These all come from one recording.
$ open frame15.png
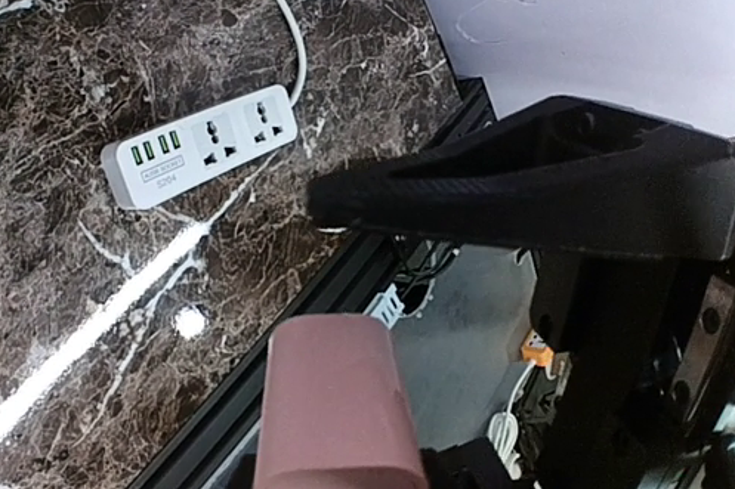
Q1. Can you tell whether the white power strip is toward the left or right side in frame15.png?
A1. left

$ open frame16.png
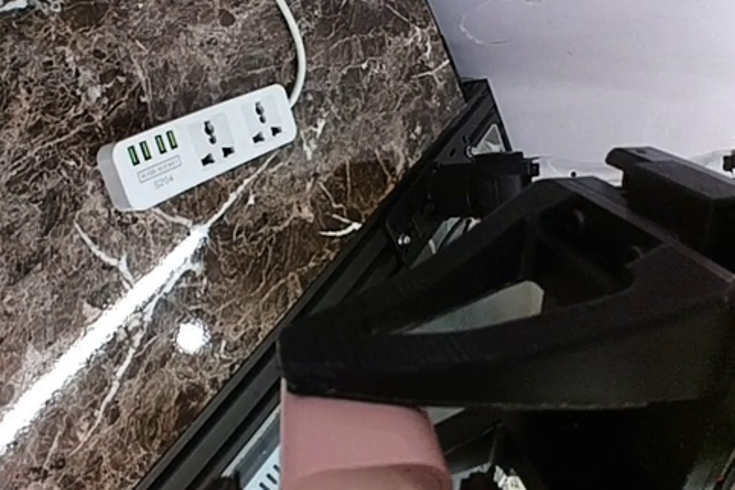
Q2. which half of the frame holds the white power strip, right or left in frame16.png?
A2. left

